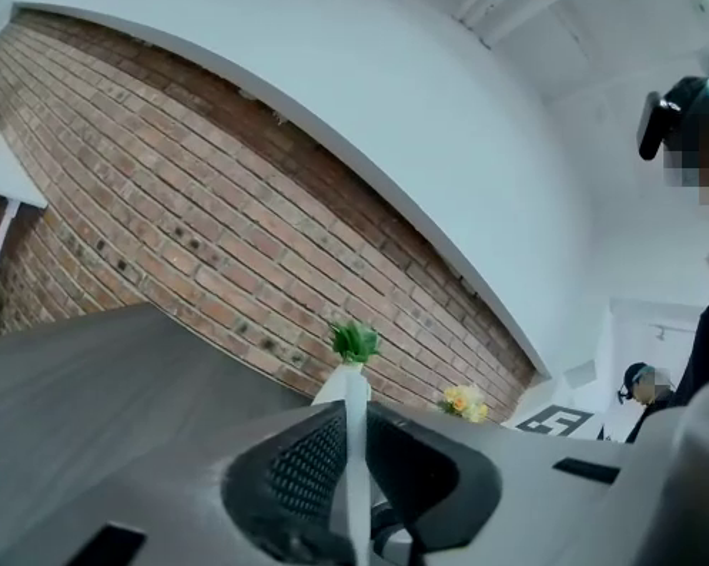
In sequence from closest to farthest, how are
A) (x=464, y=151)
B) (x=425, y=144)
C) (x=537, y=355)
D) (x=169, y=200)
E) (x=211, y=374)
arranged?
(x=211, y=374)
(x=169, y=200)
(x=425, y=144)
(x=464, y=151)
(x=537, y=355)

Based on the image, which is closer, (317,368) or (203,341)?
(203,341)

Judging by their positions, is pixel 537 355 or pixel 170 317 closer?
pixel 170 317

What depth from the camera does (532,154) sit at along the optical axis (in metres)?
0.87

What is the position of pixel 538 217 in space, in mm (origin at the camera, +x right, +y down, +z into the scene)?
(914, -345, 868)

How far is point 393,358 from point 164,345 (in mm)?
707

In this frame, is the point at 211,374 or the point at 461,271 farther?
the point at 461,271

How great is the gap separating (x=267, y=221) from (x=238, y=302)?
25.6cm

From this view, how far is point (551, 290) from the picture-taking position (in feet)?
3.06

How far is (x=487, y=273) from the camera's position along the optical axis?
2.412 ft

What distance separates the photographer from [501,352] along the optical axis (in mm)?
1003

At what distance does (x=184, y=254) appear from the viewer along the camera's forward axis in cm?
53.3

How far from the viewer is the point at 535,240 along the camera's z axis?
85.5 cm

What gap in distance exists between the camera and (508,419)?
109.5 cm

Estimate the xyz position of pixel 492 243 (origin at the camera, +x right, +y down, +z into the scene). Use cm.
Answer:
(53.0, -16.1, 74.4)

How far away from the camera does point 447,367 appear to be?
2.836 feet

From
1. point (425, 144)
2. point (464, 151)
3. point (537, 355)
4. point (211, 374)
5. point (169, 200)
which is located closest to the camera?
point (211, 374)

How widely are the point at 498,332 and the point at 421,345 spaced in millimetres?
517

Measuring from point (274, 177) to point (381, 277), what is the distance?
47.6 cm

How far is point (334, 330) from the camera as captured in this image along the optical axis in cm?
54.0

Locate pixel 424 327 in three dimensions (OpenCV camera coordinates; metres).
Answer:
(0.276, 0.173, 0.812)

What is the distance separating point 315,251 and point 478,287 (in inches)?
25.30

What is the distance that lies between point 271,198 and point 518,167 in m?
1.08
